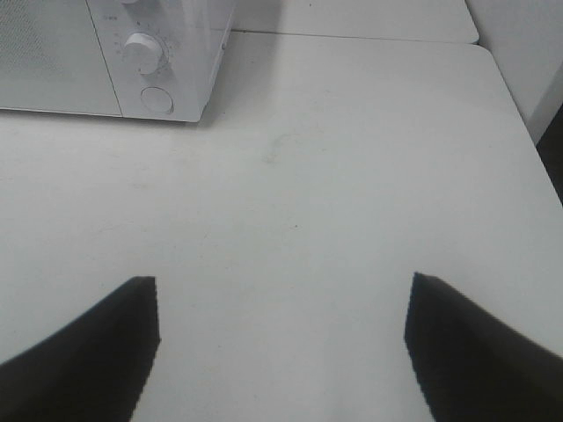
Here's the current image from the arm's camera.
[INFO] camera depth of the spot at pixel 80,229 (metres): 0.440
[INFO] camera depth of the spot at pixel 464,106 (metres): 0.590
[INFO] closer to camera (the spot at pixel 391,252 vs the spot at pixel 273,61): spot at pixel 391,252
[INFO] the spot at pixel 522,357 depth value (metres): 0.078
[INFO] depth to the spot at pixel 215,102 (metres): 0.581
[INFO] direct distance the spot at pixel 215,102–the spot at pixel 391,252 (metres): 0.305
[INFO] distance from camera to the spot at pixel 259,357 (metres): 0.359
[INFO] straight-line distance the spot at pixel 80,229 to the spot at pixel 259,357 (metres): 0.222
